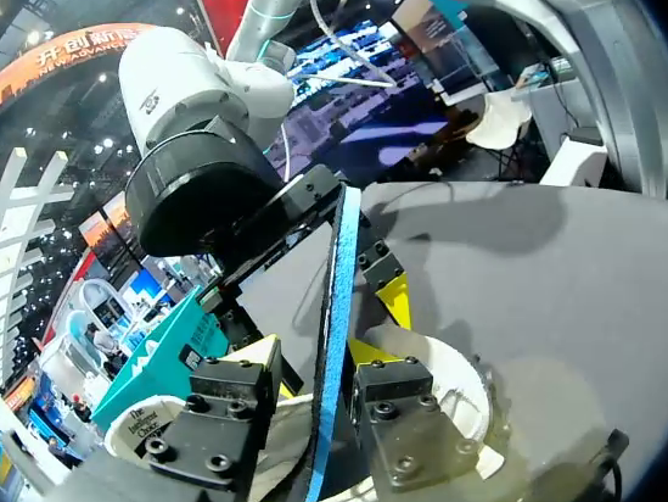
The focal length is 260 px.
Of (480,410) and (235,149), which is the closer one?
(480,410)

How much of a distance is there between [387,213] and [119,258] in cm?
708.9

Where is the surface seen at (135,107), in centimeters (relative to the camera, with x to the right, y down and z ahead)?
(-15.5, -11.2, 13.4)

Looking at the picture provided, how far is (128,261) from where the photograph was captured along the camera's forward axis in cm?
505.6

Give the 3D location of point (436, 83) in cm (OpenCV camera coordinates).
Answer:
(197.6, -313.0, 384.3)

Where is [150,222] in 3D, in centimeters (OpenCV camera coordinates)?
(-7.6, -1.1, 8.6)

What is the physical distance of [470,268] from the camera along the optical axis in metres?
0.27

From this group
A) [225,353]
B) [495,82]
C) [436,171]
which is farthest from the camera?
[436,171]

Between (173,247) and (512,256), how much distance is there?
299 mm

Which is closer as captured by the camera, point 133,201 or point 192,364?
point 133,201

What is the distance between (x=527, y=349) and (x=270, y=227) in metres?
0.21

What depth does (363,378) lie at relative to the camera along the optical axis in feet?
0.26

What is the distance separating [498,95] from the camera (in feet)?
4.39

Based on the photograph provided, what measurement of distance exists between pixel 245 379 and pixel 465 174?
2.66 m

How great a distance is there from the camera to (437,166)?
9.724ft

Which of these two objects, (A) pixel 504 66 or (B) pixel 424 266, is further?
(A) pixel 504 66

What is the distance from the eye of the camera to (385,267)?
0.14m

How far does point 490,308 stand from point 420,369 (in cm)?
17.3

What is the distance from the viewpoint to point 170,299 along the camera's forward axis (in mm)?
5103

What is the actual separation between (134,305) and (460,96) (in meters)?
8.04

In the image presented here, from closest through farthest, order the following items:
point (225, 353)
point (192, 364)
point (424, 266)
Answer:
1. point (424, 266)
2. point (192, 364)
3. point (225, 353)

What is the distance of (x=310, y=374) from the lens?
30.2cm

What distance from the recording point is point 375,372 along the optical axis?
0.265 ft
